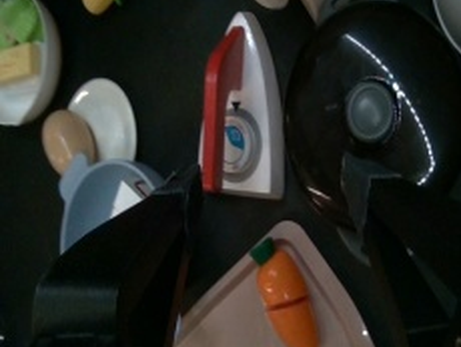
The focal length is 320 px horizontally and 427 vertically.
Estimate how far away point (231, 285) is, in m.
0.273
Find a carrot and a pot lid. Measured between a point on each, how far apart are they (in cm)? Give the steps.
Carrot: at (281, 287), depth: about 24.0 cm
Pot lid: at (377, 83), depth: about 17.2 cm
Gap in the image plane: about 11.9 cm
Depth gap = 24.0 - 17.2 = 6.8 cm
Total distance = sqrt(gap in the image plane^2 + depth gap^2) = sqrt(11.9^2 + 6.8^2) = 13.7 cm
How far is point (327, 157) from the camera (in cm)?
19.3
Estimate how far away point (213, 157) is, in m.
0.216
